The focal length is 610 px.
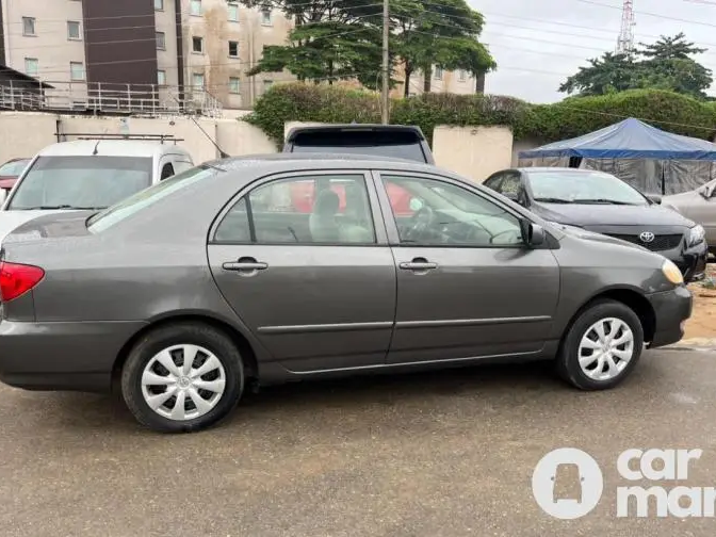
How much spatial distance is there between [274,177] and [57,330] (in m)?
1.48

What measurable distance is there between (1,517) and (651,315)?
13.5 ft

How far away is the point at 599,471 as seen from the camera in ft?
10.7

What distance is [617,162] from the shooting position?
2033cm

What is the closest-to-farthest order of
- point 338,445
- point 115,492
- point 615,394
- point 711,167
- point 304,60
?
point 115,492 < point 338,445 < point 615,394 < point 711,167 < point 304,60

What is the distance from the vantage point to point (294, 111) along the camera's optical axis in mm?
22953

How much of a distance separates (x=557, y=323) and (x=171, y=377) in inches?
98.1

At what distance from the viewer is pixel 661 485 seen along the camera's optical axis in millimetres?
3152

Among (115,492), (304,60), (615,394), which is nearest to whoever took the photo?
(115,492)

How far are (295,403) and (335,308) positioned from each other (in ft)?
2.78

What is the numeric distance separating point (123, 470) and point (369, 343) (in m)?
1.53

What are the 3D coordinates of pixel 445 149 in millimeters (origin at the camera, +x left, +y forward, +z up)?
(-3395, 23580, 4593)

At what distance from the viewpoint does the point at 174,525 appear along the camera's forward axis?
106 inches

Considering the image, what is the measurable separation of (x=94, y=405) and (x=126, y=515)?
1349mm

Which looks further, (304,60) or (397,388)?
(304,60)

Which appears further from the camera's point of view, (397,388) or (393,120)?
(393,120)

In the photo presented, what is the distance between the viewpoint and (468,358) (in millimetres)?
3968

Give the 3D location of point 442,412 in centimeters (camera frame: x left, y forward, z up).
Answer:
(-54, 392, -93)

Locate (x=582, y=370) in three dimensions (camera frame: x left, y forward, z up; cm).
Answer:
(-154, 421, -70)

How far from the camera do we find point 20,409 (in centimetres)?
385

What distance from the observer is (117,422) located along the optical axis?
144 inches

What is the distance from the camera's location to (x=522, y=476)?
10.4ft

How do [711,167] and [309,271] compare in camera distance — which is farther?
[711,167]
